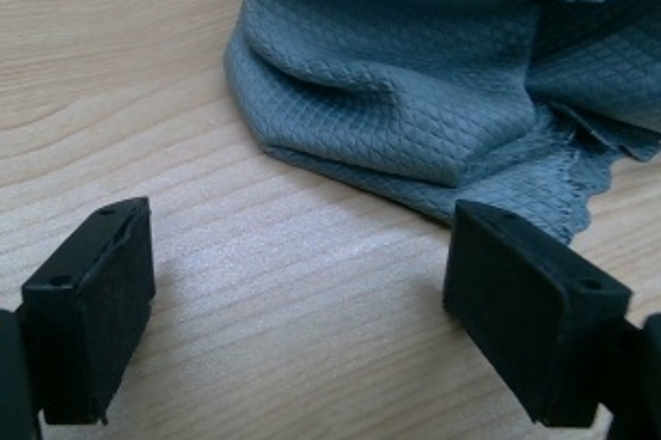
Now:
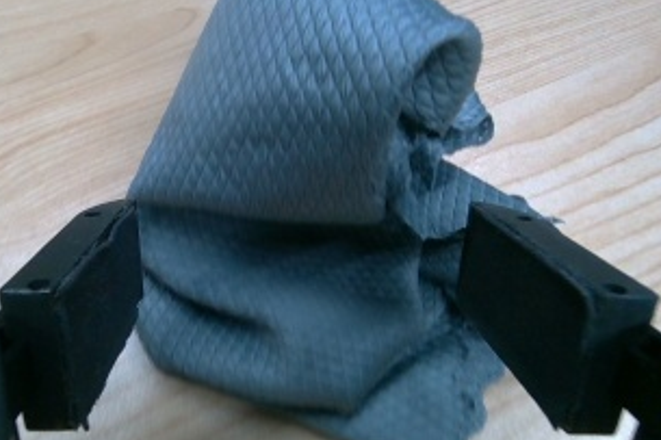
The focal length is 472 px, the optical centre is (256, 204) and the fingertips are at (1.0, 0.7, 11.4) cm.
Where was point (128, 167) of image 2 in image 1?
out of view
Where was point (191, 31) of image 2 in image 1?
out of view
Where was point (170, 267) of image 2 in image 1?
[284, 47]
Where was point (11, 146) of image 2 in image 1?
out of view
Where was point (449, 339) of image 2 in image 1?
[553, 148]
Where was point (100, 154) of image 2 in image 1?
out of view
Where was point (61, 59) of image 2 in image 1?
out of view
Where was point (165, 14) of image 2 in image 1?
out of view
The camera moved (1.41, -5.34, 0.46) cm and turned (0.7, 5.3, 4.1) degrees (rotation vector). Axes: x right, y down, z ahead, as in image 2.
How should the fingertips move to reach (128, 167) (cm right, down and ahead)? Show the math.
In image 1: out of view, so can't triangulate
Estimated depth: about 15.1 cm
Right of the camera = (x - centre x) * depth / focal length = (128 - 256) * 15.1 / 472 = -4.1 cm
Down from the camera = (y - centre y) * depth / focal length = (167 - 204) * 15.1 / 472 = -1.2 cm
Offset = (right, down, depth) - fingertips = (-4.1, -1.2, 15.1) - (1.0, 0.7, 11.4) = (-5.1, -1.9, 3.7) cm
Between the fingers? no
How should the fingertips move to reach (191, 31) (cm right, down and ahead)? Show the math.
In image 1: out of view, so can't triangulate
Estimated depth: about 18.6 cm
Right of the camera = (x - centre x) * depth / focal length = (191 - 256) * 18.6 / 472 = -2.6 cm
Down from the camera = (y - centre y) * depth / focal length = (31 - 204) * 18.6 / 472 = -6.8 cm
Offset = (right, down, depth) - fingertips = (-2.6, -6.8, 18.6) - (1.0, 0.7, 11.4) = (-3.6, -7.5, 7.2) cm
Between the fingers? no
